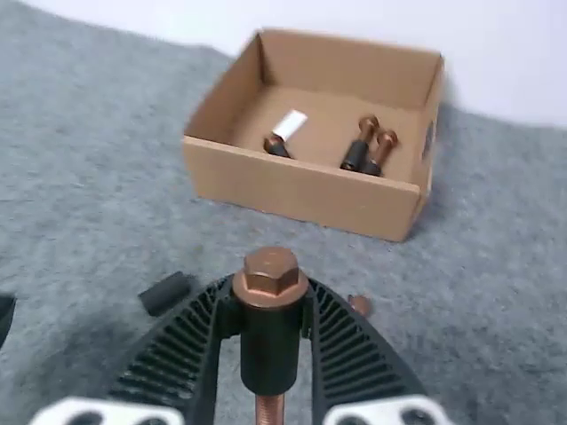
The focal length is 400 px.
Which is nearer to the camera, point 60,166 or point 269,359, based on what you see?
point 269,359

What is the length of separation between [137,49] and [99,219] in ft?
0.88

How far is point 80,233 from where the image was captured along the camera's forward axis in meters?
0.34

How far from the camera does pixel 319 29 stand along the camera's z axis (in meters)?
0.44

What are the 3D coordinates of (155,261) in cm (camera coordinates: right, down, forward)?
(-10.2, 3.9, 32.1)

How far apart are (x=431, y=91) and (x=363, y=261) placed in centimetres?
19.2

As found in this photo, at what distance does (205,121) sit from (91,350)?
200 mm

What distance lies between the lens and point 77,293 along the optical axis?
0.31 meters

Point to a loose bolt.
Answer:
(359, 306)

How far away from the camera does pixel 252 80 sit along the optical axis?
1.410 ft

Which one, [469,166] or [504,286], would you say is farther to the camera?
[469,166]

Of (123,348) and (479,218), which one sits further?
(479,218)

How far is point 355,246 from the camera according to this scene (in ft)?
1.07

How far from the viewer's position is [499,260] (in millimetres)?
317

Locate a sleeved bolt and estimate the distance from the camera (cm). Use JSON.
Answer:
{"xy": [270, 274], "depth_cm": 11.3}

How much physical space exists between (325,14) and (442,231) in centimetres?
25.7

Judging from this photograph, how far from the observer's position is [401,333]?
0.926ft

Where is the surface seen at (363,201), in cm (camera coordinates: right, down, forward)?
(6.0, -0.8, 29.6)

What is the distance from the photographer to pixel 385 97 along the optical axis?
0.43 metres
